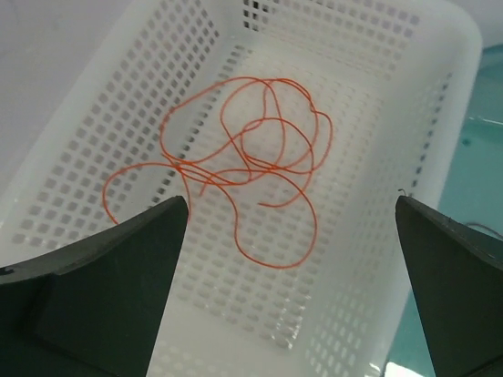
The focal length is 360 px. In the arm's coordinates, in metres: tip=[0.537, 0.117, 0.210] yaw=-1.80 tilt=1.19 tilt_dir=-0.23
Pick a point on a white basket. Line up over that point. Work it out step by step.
White basket: at (384, 53)
Going straight down, the gripper lands at: (290, 244)
Gap right in the picture ≈ 0.087 m
Gap up in the picture ≈ 0.172 m
Picture right, in the arm's axes = (cos(yaw), sin(yaw)) = (cos(-1.80), sin(-1.80)) = (-0.227, -0.974)
Picture up, in the arm's axes = (-sin(yaw), cos(yaw)) = (0.974, -0.227)
Move = gap right × picture right + gap up × picture up = 0.087 × (-0.227, -0.974) + 0.172 × (0.974, -0.227) = (0.148, -0.124) m
Goal = tip + move = (0.537, 0.117) + (0.148, -0.124) = (0.685, -0.007) m
Distance to move = √(0.148² + (-0.124)²) = 0.193 m
Lined up before the move (within 0.02 m)? 0.193 ≥ 0.02, so no
